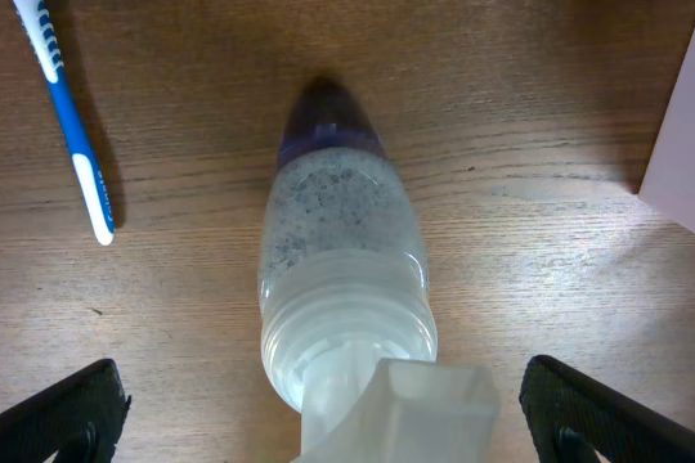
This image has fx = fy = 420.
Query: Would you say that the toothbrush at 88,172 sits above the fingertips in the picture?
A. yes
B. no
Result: A
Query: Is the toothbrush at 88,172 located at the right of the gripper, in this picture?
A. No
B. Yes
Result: A
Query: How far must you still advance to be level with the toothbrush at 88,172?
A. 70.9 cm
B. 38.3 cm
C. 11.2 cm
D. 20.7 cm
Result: C
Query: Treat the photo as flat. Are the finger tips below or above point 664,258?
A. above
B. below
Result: B
